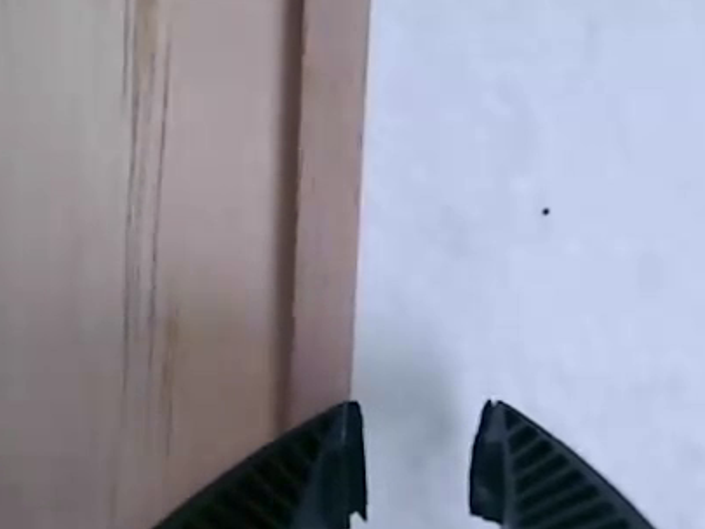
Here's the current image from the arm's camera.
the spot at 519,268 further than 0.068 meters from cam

Yes

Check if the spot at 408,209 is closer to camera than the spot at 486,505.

No

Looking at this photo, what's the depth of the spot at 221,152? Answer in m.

Approximately 0.131 meters.

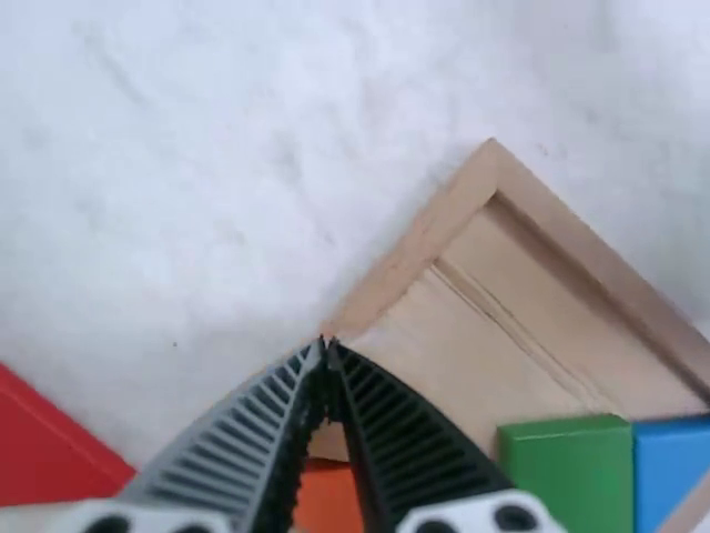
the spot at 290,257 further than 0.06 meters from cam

Yes

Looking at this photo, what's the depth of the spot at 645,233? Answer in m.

Approximately 0.144 meters.

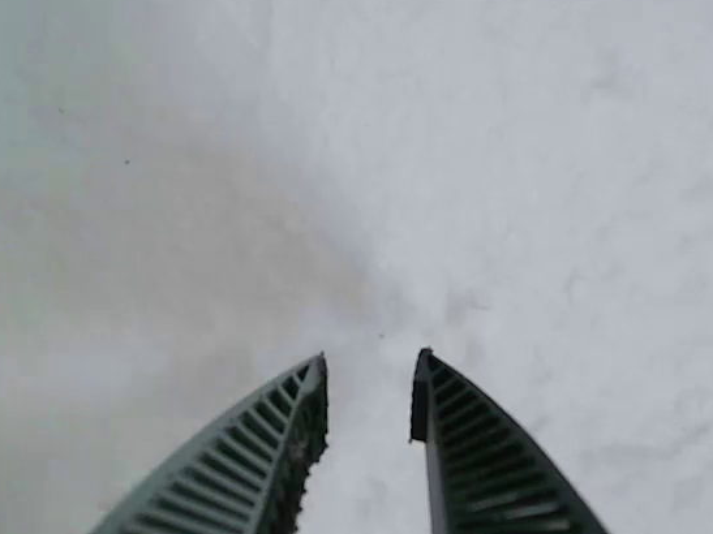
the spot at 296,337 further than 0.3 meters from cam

No

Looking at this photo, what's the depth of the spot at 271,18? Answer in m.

Approximately 0.136 meters.

